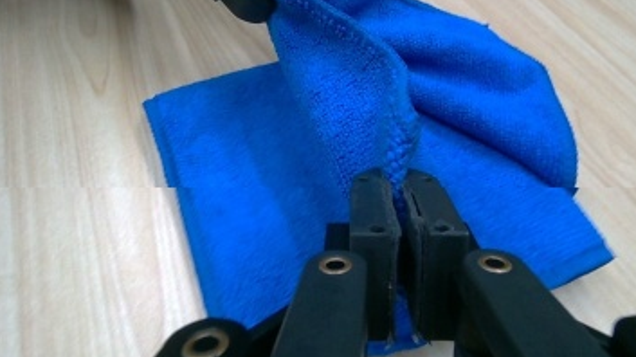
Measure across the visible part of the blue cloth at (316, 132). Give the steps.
True size ≈ 18.1 cm
Edges: (161, 153), (556, 102)
Size in the image = √((556 − 161)² + (153 − 102)²) = 398 px
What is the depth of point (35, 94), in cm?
19.6
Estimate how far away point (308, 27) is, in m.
0.16
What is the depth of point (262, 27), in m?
0.24
